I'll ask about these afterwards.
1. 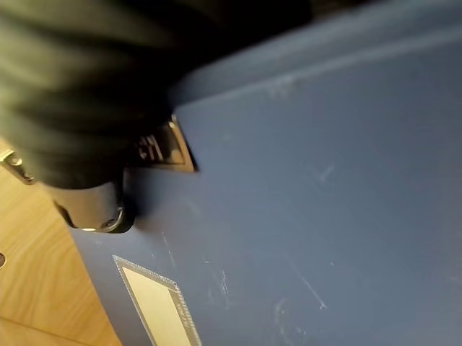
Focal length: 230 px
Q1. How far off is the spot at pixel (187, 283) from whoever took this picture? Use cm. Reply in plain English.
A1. 11.6 centimeters or so.

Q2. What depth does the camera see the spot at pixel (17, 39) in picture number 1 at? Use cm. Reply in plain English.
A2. Around 8.4 centimeters.

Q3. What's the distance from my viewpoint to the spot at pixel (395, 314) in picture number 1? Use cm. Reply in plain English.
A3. 6.9 centimeters or so.

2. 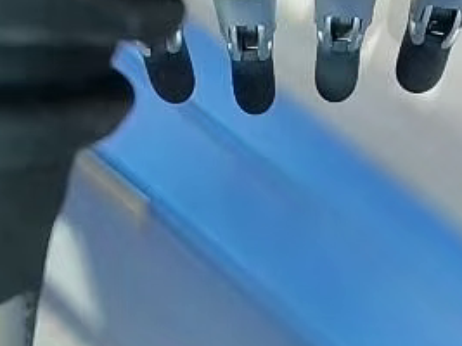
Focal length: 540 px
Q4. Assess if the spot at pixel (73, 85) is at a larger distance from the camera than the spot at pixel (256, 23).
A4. Nope.

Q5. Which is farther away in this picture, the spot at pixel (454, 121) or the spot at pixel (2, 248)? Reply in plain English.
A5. The spot at pixel (454, 121) sits farther back.

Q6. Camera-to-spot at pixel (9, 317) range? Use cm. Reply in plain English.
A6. Close to 6.9 centimeters.

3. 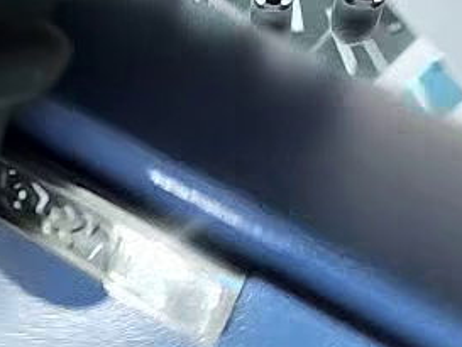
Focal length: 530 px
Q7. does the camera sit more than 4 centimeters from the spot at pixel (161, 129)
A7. Yep.

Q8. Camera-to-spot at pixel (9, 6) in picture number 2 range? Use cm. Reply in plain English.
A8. Its depth is about 4.6 centimeters.

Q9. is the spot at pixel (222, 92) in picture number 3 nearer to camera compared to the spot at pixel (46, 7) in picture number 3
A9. Nope.

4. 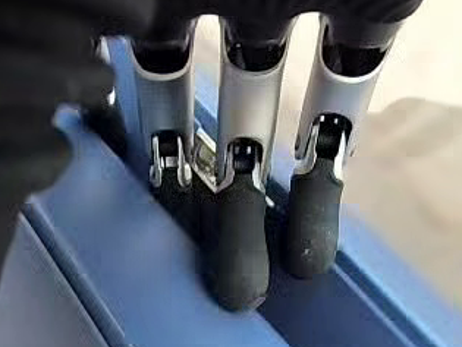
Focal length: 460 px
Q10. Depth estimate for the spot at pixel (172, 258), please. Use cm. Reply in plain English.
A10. Maybe 11.5 centimeters.

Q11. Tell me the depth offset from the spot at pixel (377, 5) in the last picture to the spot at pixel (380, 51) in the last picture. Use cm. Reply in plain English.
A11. The gap is 3.8 centimeters.

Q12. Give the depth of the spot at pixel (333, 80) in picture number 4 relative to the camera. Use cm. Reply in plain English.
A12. The spot at pixel (333, 80) in picture number 4 sits about 12.6 centimeters away.

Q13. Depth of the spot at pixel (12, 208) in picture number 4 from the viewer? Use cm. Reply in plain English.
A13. Around 5.5 centimeters.

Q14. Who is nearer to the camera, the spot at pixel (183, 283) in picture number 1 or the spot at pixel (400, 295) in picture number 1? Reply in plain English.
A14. Should be the spot at pixel (400, 295) in picture number 1.

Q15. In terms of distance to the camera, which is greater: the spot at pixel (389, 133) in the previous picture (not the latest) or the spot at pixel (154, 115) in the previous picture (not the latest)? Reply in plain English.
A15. That would be the spot at pixel (389, 133) in the previous picture (not the latest).

